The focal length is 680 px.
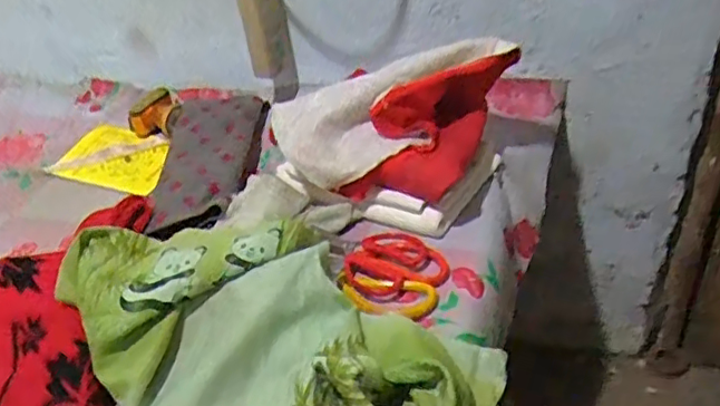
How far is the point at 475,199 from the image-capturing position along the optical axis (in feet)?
2.602

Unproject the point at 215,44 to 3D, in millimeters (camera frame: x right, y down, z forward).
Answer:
(-237, -260, 1108)

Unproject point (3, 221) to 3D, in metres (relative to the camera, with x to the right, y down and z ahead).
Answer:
(-0.490, 0.025, 0.930)

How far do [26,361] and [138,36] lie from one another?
0.615 meters

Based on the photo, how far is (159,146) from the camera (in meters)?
0.992

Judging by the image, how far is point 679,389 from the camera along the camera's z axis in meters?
1.192

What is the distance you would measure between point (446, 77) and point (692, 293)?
69.3 cm

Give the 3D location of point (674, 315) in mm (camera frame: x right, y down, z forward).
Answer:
(555, 197, 1191)

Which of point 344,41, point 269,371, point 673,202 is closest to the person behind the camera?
point 269,371

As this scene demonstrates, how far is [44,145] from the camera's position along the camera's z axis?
1032mm

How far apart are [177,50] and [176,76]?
47 mm

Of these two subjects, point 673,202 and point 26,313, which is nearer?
point 26,313

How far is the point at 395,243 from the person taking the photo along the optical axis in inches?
29.62

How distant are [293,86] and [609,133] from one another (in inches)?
18.15

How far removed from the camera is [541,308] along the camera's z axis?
1180mm

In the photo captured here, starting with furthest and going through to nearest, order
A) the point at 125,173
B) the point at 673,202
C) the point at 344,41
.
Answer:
1. the point at 344,41
2. the point at 673,202
3. the point at 125,173

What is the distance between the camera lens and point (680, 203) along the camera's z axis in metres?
1.063

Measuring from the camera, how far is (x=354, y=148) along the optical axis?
777mm

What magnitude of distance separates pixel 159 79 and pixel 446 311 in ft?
2.346

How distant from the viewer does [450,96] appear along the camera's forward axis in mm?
835

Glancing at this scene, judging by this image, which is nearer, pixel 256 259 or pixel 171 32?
pixel 256 259

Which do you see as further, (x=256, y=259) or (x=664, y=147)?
(x=664, y=147)

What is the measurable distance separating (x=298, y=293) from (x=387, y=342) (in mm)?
96
